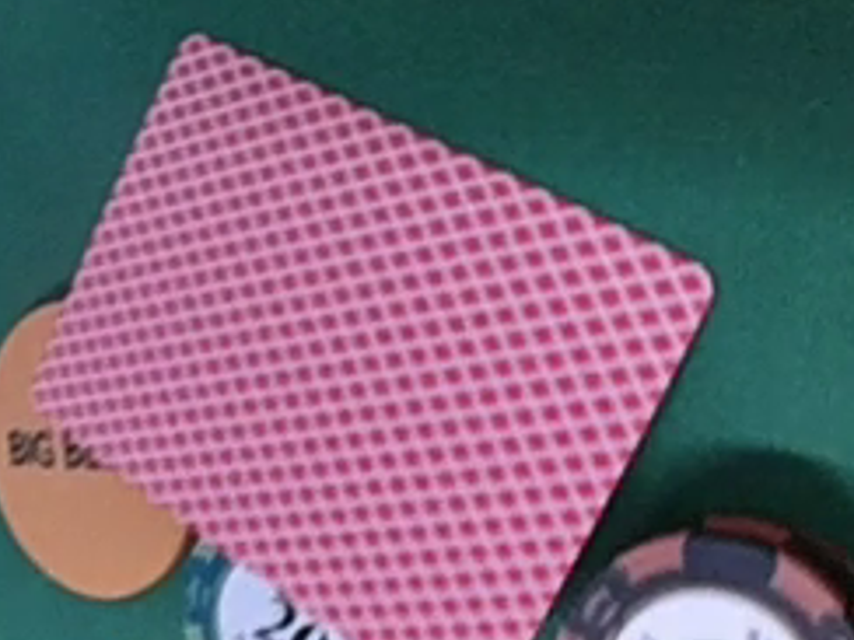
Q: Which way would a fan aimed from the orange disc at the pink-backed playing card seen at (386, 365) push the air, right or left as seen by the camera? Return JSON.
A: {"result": "right"}
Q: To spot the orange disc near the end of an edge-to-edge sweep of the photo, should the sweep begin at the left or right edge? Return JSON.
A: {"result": "right"}
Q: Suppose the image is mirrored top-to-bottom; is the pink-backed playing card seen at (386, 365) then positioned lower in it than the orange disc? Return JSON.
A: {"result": "yes"}
